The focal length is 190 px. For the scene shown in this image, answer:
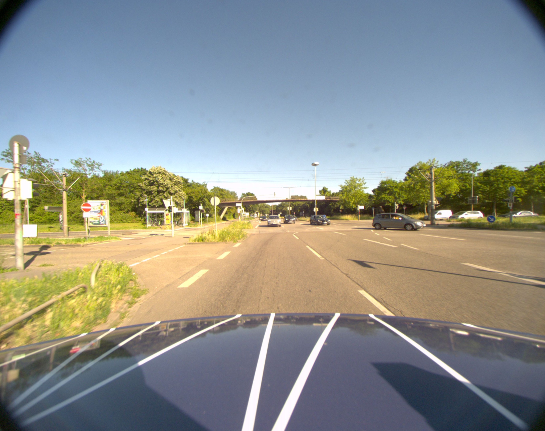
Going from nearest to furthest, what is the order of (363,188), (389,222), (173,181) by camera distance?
(389,222) → (173,181) → (363,188)

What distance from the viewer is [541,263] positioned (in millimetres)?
5922

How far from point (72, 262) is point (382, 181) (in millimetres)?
62994

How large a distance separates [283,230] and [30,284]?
1746cm

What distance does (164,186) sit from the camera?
108ft

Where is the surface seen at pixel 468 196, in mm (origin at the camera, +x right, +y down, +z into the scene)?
(45593, -4989, 44698)

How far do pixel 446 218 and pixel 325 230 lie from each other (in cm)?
2772

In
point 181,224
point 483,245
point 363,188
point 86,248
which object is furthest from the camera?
point 363,188

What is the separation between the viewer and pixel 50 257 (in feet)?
28.7

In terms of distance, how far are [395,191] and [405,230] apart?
45770 millimetres

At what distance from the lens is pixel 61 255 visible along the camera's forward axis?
9.25 metres

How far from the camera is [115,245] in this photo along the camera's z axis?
12.5 metres

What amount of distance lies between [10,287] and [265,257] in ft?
22.9

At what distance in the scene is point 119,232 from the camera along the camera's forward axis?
22.9 metres

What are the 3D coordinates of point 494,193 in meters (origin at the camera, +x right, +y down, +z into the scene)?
(47.24, -5.06, 40.99)

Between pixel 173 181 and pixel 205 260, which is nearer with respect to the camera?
pixel 205 260

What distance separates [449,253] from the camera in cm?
756

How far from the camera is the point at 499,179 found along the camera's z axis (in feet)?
130

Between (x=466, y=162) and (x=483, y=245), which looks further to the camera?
(x=466, y=162)

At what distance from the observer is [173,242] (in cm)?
1368

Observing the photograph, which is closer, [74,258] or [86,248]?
[74,258]

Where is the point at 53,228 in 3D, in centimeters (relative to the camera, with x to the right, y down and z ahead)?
(-2967, 145, 2580)

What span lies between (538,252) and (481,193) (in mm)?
48176
